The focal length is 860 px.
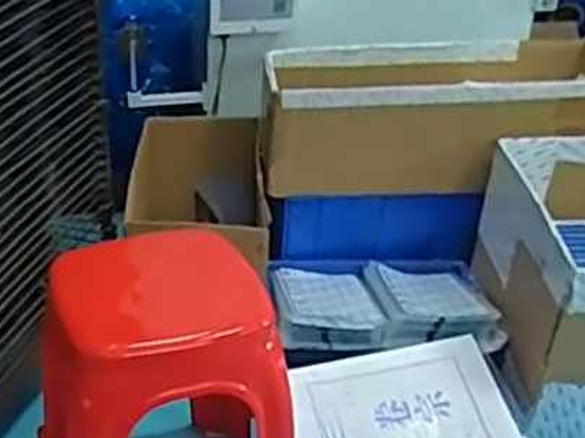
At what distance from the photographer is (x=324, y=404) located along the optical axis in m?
1.425

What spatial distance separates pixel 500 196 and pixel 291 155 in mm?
353

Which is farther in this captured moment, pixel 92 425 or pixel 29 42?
pixel 29 42

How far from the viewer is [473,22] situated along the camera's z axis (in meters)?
1.949

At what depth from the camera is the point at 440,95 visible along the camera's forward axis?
5.080 feet

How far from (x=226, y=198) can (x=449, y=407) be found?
26.14 inches

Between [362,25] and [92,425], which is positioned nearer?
[92,425]

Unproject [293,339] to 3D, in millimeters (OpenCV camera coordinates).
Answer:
(0, 205, 1478)

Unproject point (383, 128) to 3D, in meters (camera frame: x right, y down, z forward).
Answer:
(0.144, -0.149, 1.559)

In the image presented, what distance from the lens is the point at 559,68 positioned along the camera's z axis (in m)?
1.711

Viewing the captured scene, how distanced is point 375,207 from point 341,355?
31.2 centimetres

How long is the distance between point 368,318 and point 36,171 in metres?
0.609

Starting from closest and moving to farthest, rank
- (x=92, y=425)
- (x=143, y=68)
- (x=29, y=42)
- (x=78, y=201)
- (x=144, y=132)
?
(x=92, y=425)
(x=29, y=42)
(x=78, y=201)
(x=144, y=132)
(x=143, y=68)

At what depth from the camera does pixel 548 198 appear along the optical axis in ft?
5.407

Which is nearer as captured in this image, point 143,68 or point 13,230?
point 13,230

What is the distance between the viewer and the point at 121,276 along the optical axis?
3.758ft

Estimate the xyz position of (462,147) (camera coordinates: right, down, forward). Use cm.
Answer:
(27.7, -11.7, 158.9)

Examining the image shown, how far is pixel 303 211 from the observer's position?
1.639m

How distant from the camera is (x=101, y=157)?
155.6cm

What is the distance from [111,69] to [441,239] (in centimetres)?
90.7

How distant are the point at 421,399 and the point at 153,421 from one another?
1.504 ft

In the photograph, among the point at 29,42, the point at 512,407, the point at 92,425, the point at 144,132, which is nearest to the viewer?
the point at 92,425

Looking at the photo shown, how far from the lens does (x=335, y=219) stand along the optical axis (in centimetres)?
166.3
